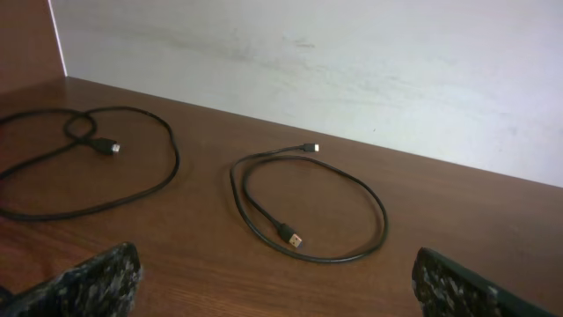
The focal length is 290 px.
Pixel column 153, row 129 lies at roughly 503mm from the camera.
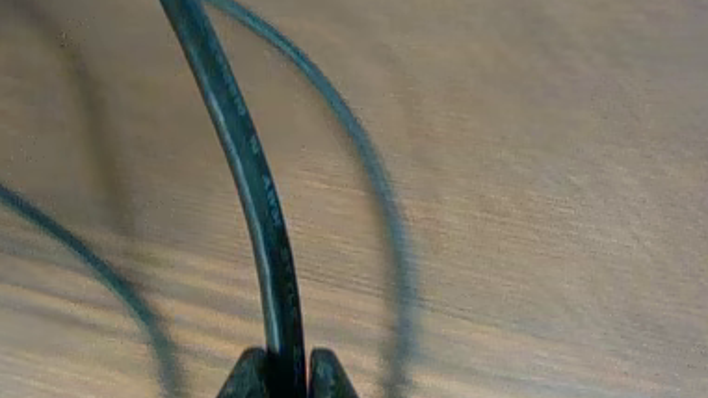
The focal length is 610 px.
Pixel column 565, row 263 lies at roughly 241mm from the camera.
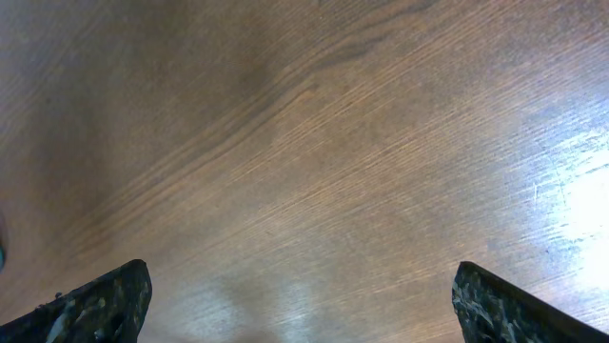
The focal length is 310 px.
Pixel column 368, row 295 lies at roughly 284mm from the camera.
